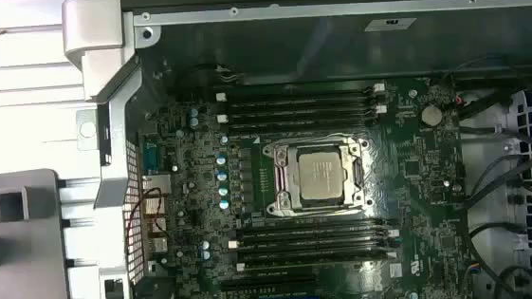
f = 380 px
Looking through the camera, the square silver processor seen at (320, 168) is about 352mm away.
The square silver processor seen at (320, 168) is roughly 41mm across.
